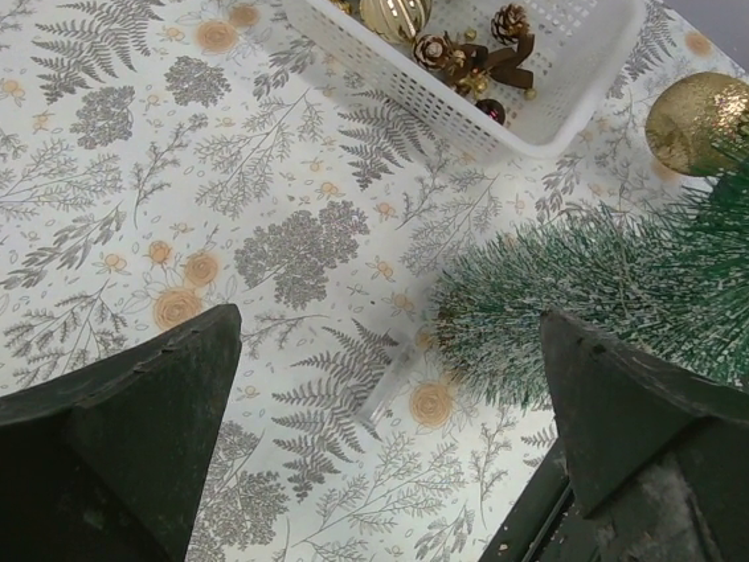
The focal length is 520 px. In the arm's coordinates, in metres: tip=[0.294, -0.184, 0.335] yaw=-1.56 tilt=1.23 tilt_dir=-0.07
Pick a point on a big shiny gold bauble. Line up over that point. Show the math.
Big shiny gold bauble: pixel (396, 1)
Spot straight below the gripper: (309, 400)
Offset right in the image ~ 0.055 m
Offset up in the image ~ 0.377 m
Image right, in the arm's axes = (cos(yaw), sin(yaw)) = (cos(-1.56), sin(-1.56)) = (0.011, -1.000)
Image up, in the arm's axes = (-sin(yaw), cos(yaw)) = (1.000, 0.011)
Move = offset right * image right + offset up * image up = 0.055 * (0.011, -1.000) + 0.377 * (1.000, 0.011) = (0.378, -0.051) m
Goal = tip + move = (0.294, -0.184) + (0.378, -0.051) = (0.672, -0.235) m
Length of the move = sqrt(0.378**2 + (-0.051)**2) = 0.381 m
Lined up before the move (within 0.02 m)? 0.381 >= 0.02, so no
